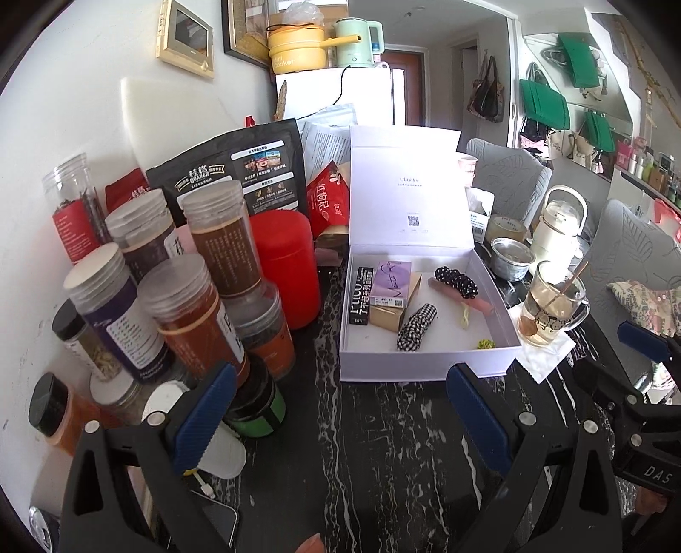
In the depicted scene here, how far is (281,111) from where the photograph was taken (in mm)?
554

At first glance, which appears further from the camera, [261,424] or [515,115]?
[515,115]

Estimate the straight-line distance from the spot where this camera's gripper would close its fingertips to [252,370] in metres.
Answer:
0.141

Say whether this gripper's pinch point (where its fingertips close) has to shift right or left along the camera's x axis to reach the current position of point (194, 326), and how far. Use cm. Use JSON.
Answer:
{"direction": "left", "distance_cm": 10.1}

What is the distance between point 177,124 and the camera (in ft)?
1.081

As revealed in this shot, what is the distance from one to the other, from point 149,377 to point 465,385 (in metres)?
0.236

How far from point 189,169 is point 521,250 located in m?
0.603

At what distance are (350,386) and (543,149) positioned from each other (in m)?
2.144

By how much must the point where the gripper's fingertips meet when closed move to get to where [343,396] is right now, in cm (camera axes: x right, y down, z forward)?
(0.6, 9.4, 16.2)

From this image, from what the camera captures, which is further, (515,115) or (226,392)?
(515,115)

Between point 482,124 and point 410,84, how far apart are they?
5.692 ft

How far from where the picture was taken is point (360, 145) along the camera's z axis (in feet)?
1.576

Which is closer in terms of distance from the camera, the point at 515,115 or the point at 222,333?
the point at 222,333

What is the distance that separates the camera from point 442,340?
339 mm

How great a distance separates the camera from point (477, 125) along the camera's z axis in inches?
77.06

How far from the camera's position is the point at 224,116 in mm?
502

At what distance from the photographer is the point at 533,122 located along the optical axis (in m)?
1.230

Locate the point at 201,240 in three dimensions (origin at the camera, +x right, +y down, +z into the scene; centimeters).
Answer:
(-12.2, -4.2, 20.6)

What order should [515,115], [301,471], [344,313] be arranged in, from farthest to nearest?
[515,115] > [344,313] > [301,471]

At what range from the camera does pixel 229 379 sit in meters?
0.102

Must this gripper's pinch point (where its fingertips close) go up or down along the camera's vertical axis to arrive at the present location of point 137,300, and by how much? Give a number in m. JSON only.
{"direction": "up", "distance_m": 0.025}

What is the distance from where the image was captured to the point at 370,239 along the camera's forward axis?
1.438ft

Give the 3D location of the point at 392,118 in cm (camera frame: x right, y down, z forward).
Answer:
(22.0, -69.9, 90.1)

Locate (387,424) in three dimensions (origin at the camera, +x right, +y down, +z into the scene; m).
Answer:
(0.054, 0.152, 0.260)

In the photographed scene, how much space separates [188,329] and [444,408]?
277 mm

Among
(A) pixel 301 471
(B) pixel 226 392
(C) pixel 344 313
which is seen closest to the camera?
(B) pixel 226 392

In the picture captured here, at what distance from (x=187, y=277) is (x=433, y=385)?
0.946 ft
